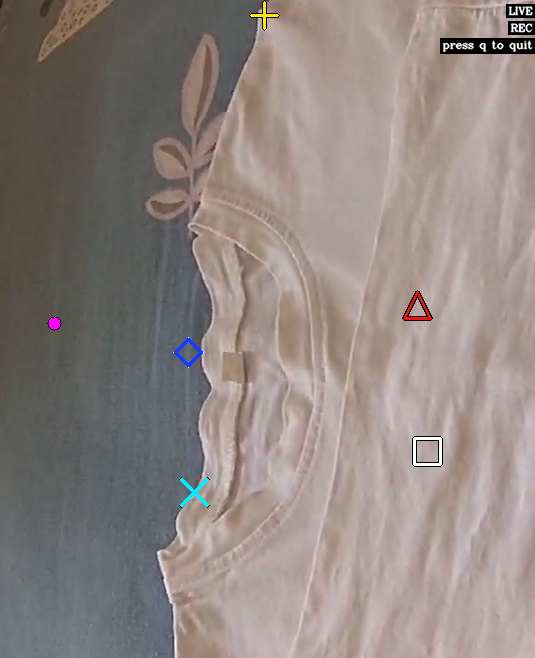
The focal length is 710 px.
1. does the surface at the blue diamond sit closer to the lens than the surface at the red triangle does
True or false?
False.
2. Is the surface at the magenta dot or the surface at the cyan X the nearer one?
surface at the cyan X
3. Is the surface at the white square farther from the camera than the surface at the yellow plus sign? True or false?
False.
